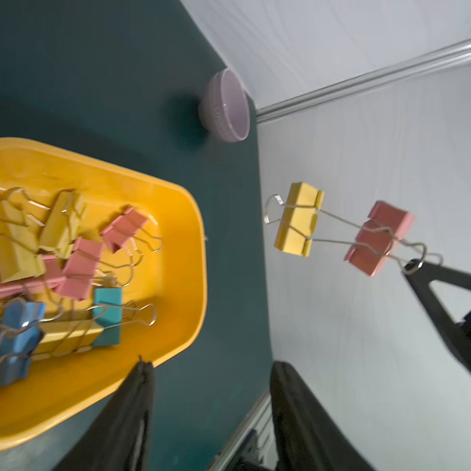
Q: How far into the scene is the lilac bowl @ [219, 118], counting from the camera? No need to be exact. Spell it out.
A: Four hundred thirty millimetres
Q: if the hand moves 50 millimetres straight ahead, does it still fall short of the pink clip @ [386, 216]
Yes or no?
A: Yes
Q: What lateral offset separates the pink clip @ [386, 216] from the gripper's fingertips? No need to be exact. Spell it out.
A: One hundred twenty-six millimetres to the right
Q: Which way is the pale yellow clip @ [20, 263] from the gripper, left or right?
A: Left
Q: Gripper aimed at the lilac bowl @ [219, 118], within 18 millimetres? Yes or no?
A: No
